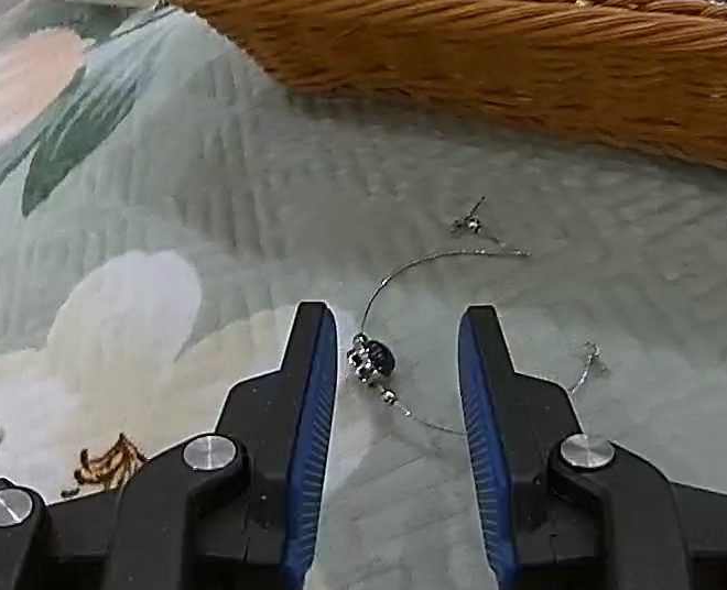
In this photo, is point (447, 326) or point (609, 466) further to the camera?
point (447, 326)

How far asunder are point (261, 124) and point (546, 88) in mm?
112

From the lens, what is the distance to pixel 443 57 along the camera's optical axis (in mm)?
190

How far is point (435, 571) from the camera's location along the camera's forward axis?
0.133 metres

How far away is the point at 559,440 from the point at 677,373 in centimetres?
7.5

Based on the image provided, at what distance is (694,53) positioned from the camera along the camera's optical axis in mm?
131

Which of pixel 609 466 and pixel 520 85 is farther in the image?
pixel 520 85

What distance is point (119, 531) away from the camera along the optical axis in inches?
2.79

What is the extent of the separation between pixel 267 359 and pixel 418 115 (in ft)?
0.338

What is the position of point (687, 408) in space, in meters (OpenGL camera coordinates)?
(0.072, -0.029, -0.139)

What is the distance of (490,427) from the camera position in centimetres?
9.2

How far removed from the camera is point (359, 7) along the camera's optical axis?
6.57 inches

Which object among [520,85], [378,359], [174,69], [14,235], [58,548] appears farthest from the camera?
[174,69]

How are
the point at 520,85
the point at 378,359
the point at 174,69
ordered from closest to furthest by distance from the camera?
the point at 378,359 → the point at 520,85 → the point at 174,69

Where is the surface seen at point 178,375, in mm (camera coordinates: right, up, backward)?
(-50, -23, -179)

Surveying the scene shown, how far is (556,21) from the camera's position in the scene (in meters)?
0.141

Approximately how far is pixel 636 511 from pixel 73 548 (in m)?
0.066

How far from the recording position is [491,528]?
8.3 cm

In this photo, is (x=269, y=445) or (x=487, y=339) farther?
(x=487, y=339)

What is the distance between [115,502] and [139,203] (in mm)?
170

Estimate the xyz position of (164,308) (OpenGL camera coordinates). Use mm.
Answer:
(-59, -6, -196)

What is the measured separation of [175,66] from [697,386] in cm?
25.6

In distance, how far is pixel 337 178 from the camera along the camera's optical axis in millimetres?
216
